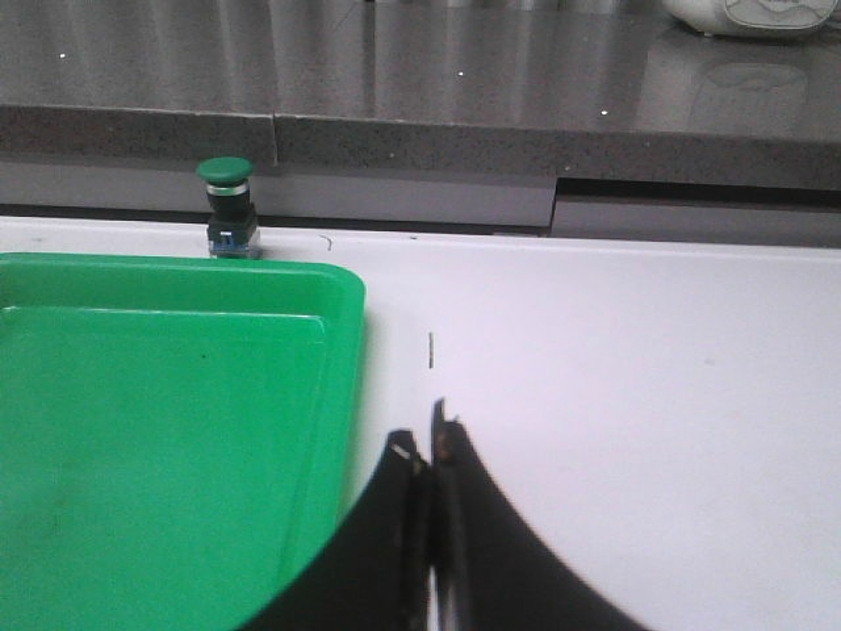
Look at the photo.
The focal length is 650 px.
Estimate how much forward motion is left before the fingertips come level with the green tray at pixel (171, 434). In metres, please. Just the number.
0.187
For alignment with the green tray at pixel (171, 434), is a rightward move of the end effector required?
No.
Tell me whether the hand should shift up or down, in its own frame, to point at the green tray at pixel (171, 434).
down
